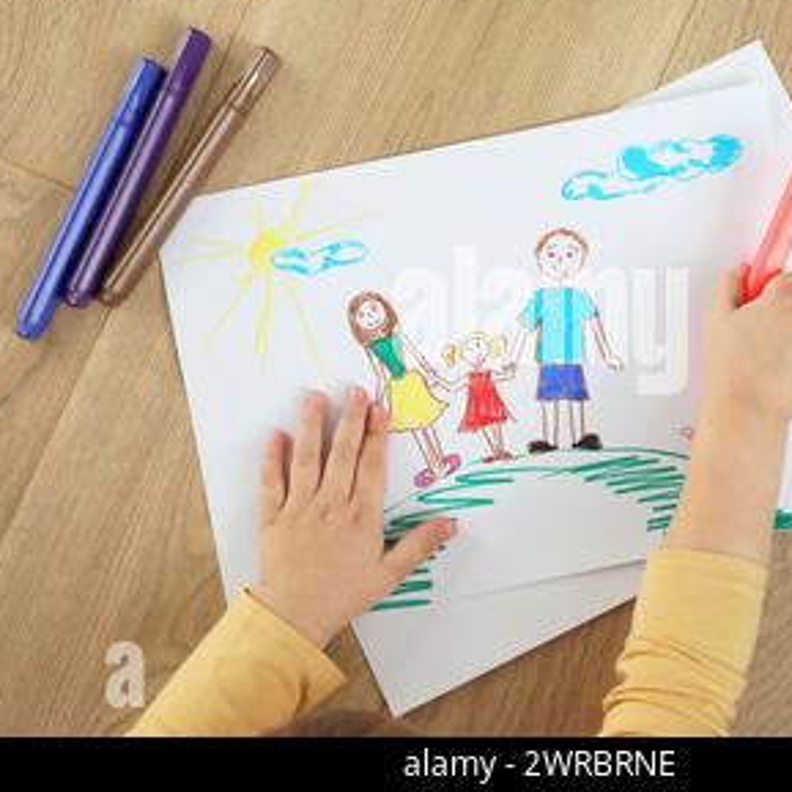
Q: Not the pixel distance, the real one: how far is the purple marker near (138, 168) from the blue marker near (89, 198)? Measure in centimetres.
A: They're about 2.7 centimetres apart.
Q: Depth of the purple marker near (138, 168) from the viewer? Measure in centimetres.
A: The depth is 80.4 centimetres.
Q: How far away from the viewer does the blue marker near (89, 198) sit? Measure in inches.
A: Its depth is about 31.7 inches.
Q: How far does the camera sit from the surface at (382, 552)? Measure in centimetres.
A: Estimated at 81.1 centimetres.
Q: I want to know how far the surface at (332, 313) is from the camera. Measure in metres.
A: Approximately 0.816 metres.
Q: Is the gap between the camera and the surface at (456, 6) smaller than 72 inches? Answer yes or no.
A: Yes.
